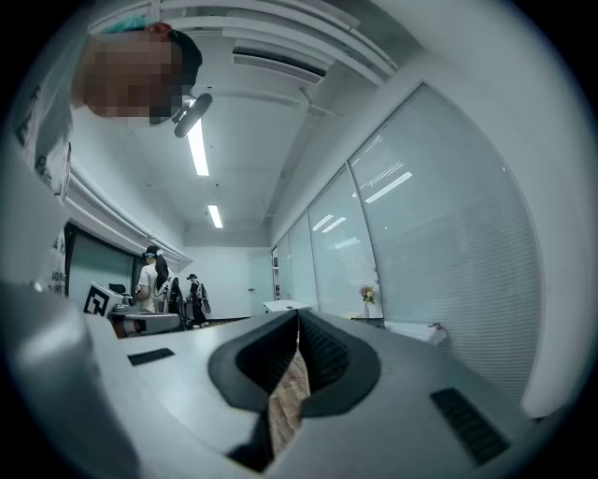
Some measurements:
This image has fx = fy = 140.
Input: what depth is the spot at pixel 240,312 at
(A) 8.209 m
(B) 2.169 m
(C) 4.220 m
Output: (C)
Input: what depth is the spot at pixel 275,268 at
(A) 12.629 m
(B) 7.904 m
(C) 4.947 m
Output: (C)
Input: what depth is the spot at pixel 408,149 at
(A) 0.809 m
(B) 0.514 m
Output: (A)
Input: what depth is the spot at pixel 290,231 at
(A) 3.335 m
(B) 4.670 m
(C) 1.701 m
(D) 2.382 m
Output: (A)
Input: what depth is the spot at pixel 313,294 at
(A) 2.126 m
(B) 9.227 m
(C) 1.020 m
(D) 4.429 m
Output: (A)
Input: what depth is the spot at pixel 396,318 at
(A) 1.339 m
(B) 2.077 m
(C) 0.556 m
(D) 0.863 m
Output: (D)
